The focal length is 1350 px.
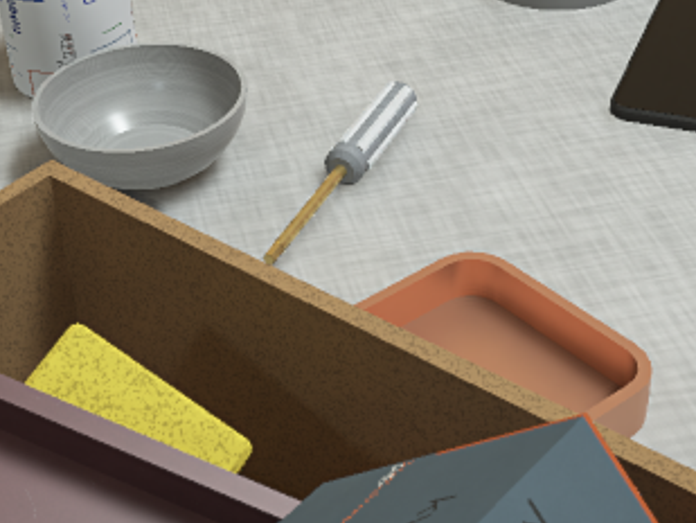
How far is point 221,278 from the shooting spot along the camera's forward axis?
44.3 centimetres

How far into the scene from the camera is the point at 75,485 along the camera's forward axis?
358 mm

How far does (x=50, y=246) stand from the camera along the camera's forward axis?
1.626 feet

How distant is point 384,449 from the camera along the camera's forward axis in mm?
432
